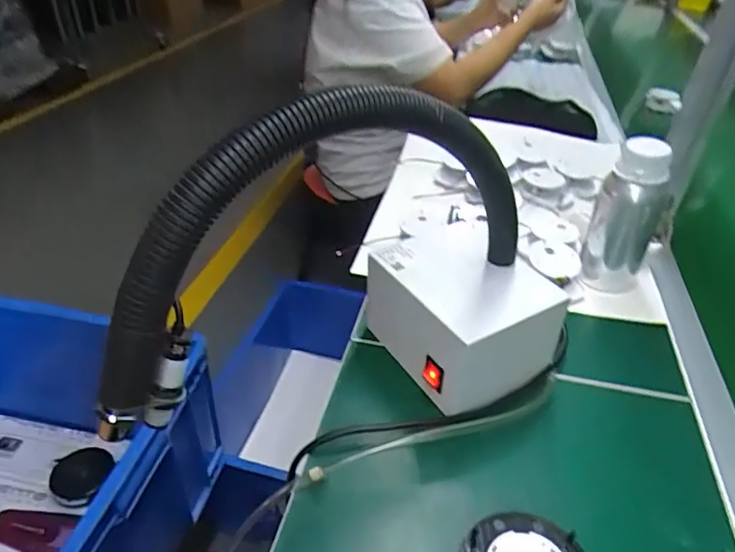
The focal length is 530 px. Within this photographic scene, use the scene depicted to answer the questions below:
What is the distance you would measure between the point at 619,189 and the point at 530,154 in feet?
0.976

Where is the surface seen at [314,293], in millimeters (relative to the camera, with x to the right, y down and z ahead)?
(-133, 43, 1331)

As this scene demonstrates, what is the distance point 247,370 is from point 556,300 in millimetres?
1092

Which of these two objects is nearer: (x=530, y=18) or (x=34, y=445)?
(x=34, y=445)

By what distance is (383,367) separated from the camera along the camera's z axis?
1.830ft

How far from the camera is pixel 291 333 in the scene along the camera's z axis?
4.665 feet

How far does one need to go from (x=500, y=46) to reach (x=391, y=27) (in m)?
0.232

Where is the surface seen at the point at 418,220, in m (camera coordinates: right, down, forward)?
(0.069, -0.075, 0.719)

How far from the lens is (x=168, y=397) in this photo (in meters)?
0.337

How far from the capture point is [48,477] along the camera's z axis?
902 mm

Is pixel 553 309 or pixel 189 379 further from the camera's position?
pixel 189 379

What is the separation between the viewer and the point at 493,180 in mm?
468

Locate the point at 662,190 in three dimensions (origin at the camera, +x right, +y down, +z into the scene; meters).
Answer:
(0.329, -0.095, 0.592)

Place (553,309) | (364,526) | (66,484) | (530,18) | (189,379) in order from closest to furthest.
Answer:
(364,526), (553,309), (189,379), (66,484), (530,18)

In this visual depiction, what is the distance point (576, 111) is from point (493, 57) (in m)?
0.206

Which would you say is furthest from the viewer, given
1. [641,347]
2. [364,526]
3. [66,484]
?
[66,484]

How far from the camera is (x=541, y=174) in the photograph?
868 millimetres

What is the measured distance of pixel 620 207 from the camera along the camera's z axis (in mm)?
614

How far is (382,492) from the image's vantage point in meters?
0.440

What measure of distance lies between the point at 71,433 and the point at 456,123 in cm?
93.1

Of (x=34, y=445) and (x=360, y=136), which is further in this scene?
(x=360, y=136)

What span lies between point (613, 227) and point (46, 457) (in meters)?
0.980

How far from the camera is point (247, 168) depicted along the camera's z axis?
0.297m
